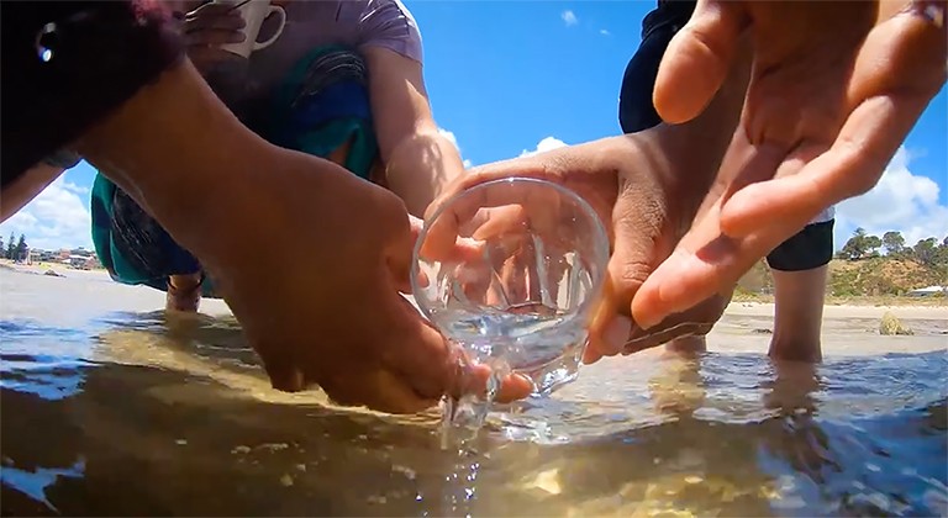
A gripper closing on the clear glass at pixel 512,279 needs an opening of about 8 centimetres.
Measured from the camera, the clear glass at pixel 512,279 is 51 centimetres away.
